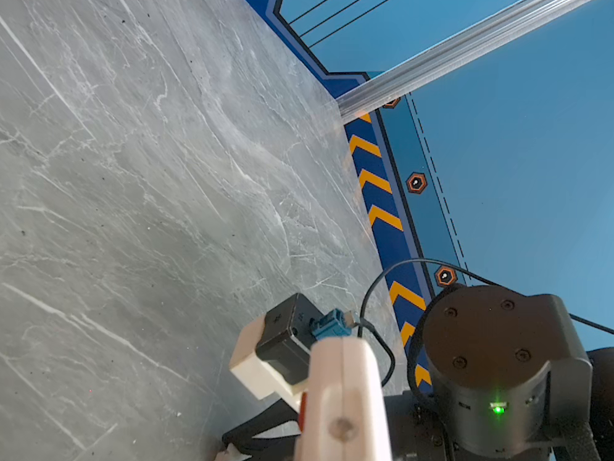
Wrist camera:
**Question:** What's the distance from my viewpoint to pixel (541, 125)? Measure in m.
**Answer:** 0.773 m.

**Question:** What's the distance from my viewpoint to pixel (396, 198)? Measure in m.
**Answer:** 0.894 m.

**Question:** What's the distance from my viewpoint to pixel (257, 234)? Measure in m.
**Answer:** 0.438 m.

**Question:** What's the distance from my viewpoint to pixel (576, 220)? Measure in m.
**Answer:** 0.719 m.

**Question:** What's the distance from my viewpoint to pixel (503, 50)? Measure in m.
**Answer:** 0.829 m.

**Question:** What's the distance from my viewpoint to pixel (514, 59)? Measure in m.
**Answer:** 0.816 m.

